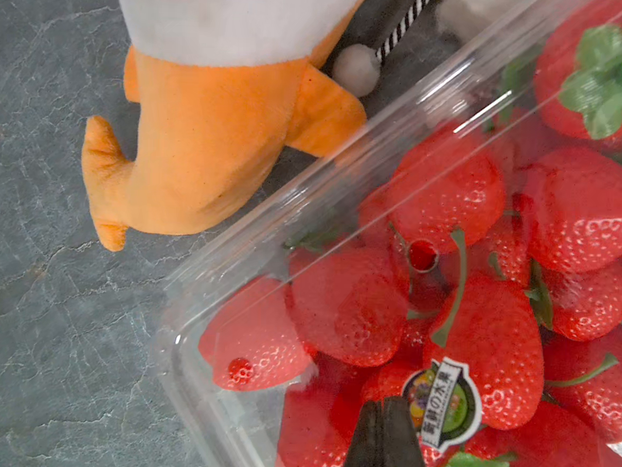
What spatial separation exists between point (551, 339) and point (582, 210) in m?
0.057

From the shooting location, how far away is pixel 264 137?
0.144 metres

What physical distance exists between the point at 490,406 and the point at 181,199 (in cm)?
13.8

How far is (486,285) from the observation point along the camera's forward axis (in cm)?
10.4

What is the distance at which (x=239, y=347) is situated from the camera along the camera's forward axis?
0.135m

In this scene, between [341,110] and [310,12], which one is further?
[341,110]

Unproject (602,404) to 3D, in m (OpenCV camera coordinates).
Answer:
(0.101, 0.056, 0.107)

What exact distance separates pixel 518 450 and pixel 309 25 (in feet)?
0.489

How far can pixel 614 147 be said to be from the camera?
8.7cm

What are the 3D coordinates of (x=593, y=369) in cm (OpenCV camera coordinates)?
(10.0, 4.6, 10.9)

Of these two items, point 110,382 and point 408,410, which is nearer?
point 408,410

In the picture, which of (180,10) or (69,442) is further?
(69,442)

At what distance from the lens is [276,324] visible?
0.132m

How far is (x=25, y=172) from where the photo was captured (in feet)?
0.911

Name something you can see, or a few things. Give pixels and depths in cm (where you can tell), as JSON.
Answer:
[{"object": "round sticker", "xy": [447, 407]}, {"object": "orange plush toy", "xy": [207, 138], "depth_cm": 14.2}]

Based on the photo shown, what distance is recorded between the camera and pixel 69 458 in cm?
29.0

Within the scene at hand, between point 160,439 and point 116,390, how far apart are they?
0.042m

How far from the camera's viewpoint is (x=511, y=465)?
10.8 centimetres
